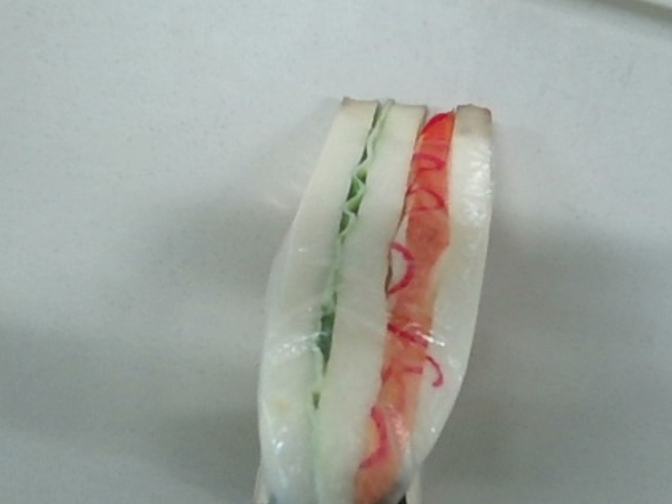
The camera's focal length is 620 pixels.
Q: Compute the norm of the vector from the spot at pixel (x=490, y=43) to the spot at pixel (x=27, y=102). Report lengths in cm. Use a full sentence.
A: From the spot at pixel (x=490, y=43) to the spot at pixel (x=27, y=102) it is 14.6 centimeters.
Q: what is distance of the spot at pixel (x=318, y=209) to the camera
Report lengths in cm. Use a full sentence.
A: The spot at pixel (x=318, y=209) sits 16.4 centimeters from the camera.
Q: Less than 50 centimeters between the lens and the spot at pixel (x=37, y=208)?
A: yes
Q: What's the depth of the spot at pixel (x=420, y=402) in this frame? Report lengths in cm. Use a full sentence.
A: The spot at pixel (x=420, y=402) is at a depth of 13.2 centimeters.
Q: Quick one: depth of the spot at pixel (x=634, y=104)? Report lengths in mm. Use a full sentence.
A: The z-distance from the camera to the spot at pixel (x=634, y=104) is 192 millimeters.
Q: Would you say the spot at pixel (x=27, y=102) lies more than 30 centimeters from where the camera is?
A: no
